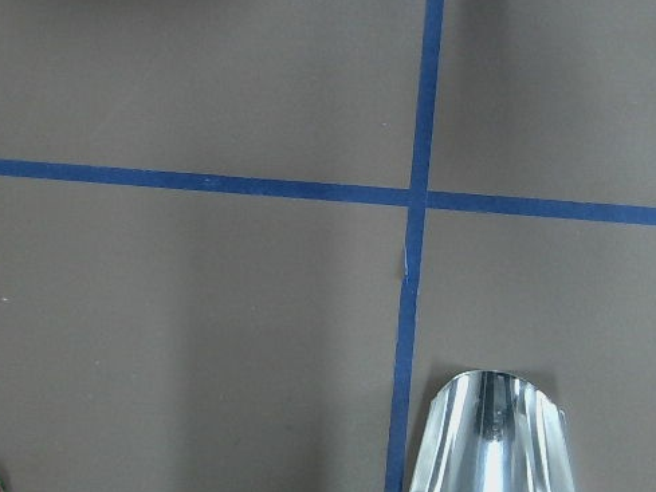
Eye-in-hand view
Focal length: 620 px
distance from camera to the metal scoop at (494,473) (mm)? Roughly is fine. Answer in a sentence.
The metal scoop at (494,473) sits about 331 mm away.
depth from camera for the spot at (132,228)
In mm, please. Roughly is fine. Tell me briefly.
Approximately 369 mm.
how far away is the spot at (315,166) from the metal scoop at (494,473)
In mm, please. Roughly is fine. Tell me briefly.
Looks like 194 mm.
Need depth of the spot at (197,325) from the camera. In mm, please. Roughly is fine. Tell me briefly.
Looks like 367 mm.
Compute the norm of the vector from the spot at (213,7) to the spot at (332,337). In mm, please. Roughly is fine. Answer in a sentence.
It's about 203 mm.
